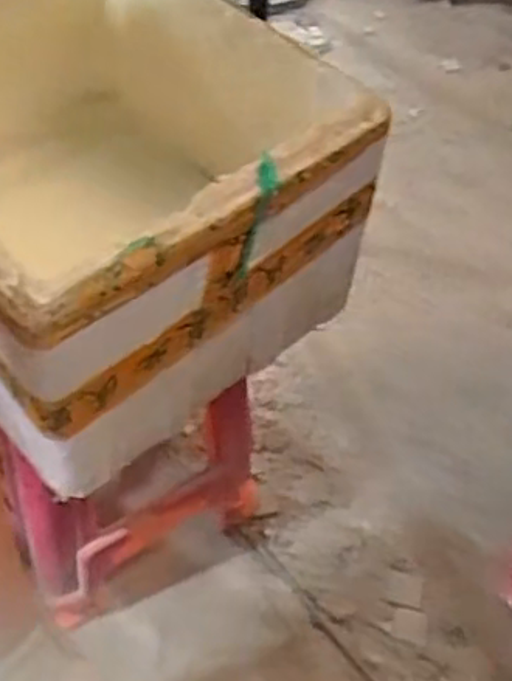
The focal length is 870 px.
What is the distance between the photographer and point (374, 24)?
7.019 feet

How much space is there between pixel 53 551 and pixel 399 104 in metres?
1.302

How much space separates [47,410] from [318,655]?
70.5 centimetres

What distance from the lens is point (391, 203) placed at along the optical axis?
1.772 meters

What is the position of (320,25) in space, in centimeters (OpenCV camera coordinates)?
(16.0, -78.4, 212.6)

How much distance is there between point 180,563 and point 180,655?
0.132m

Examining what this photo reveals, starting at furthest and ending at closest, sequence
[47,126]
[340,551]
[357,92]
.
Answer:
[340,551]
[47,126]
[357,92]

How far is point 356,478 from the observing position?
1.392 meters

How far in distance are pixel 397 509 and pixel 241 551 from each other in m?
0.252

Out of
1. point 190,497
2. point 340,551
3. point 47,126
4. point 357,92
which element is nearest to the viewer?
point 357,92

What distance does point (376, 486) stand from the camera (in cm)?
138.8

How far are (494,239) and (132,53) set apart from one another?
0.994 meters

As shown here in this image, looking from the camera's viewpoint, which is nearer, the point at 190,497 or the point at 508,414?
the point at 190,497

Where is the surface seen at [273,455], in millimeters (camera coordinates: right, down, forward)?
(28, 184, 1424)

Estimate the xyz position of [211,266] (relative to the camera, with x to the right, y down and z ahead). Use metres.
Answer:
(-0.036, -0.061, 0.704)

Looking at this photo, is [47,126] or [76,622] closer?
[47,126]

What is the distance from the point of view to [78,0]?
0.976 m

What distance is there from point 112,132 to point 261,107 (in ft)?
0.865

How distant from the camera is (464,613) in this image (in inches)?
50.25

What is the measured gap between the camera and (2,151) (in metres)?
1.046

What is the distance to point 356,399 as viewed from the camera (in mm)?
1483

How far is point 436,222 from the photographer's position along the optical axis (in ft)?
5.782

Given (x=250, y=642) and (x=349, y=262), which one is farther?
(x=250, y=642)
